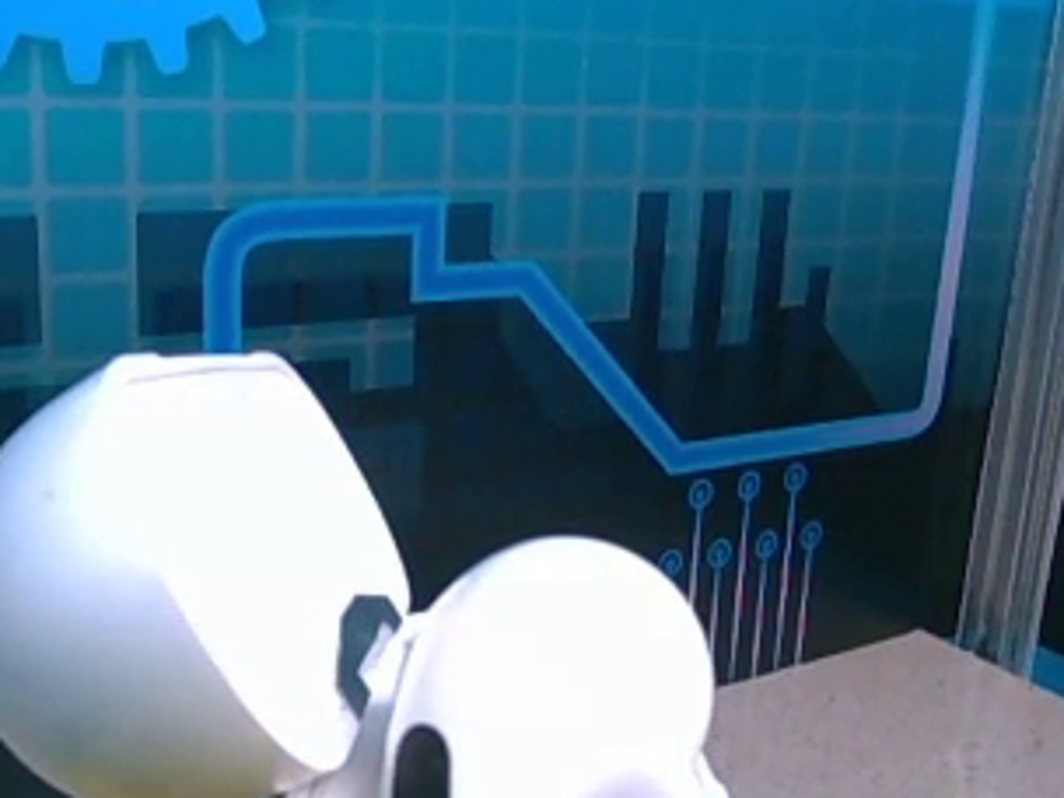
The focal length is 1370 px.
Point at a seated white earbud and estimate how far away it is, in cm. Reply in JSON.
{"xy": [544, 719], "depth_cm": 6.2}
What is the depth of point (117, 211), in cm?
55.9
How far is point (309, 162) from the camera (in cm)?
59.9
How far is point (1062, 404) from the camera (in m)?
0.868
